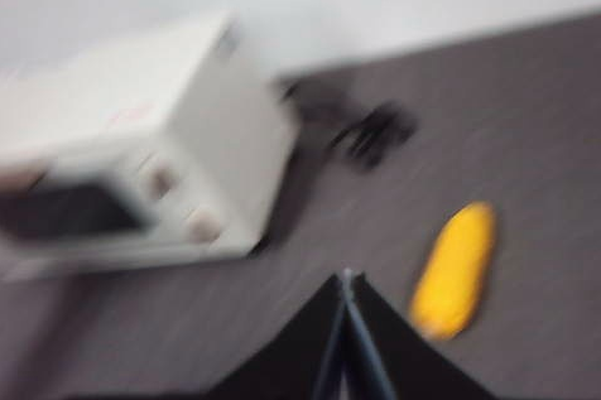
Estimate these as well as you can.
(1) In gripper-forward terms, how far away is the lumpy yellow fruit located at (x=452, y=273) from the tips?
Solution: ~29.6 centimeters
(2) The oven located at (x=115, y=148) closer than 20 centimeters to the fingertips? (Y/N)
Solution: N
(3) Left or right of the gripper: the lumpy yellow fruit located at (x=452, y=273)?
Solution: right
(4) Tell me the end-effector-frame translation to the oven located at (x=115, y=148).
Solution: left by 20.4 centimeters / down by 8.4 centimeters / forward by 35.7 centimeters
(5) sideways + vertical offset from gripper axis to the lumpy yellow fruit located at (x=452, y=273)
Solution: right by 8.5 centimeters / down by 17.3 centimeters
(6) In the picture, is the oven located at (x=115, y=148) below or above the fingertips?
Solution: above
